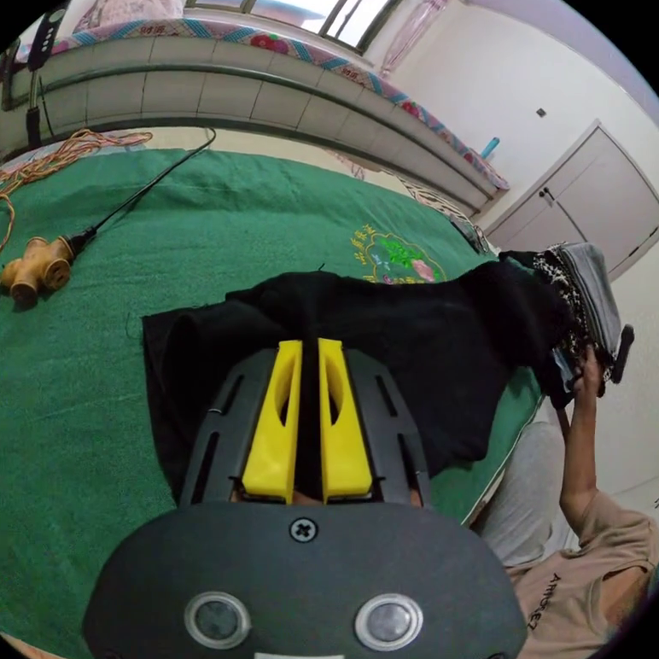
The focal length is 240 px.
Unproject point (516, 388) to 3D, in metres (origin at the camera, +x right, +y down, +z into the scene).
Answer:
(0.472, 0.138, 0.490)

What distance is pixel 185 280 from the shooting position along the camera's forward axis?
243 millimetres

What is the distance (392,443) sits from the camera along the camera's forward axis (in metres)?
0.071

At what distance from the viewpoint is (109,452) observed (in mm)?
130

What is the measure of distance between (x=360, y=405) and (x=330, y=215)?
0.448 m

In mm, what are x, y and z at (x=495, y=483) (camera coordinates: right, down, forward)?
(315, 275, 326)

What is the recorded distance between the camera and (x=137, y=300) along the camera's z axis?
0.205m

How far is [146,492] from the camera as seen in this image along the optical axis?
0.427 feet

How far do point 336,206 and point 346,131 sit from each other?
93.7 centimetres

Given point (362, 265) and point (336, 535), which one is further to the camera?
point (362, 265)

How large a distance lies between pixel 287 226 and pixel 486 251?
3.186 ft

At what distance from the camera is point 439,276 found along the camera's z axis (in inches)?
21.27

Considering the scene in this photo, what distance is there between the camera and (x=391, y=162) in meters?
1.312

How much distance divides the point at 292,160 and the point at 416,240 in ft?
1.196

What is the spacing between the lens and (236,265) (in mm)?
285

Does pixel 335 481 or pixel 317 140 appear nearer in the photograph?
pixel 335 481

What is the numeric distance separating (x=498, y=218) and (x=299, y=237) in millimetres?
2730

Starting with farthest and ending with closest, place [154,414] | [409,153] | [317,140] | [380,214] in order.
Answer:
[409,153] → [317,140] → [380,214] → [154,414]

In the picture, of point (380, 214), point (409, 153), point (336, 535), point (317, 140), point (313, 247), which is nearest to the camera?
point (336, 535)

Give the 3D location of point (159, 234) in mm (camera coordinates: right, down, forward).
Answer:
(-225, -132, 259)

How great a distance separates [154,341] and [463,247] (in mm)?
935

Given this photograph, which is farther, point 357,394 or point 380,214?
point 380,214

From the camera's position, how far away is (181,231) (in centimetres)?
27.7
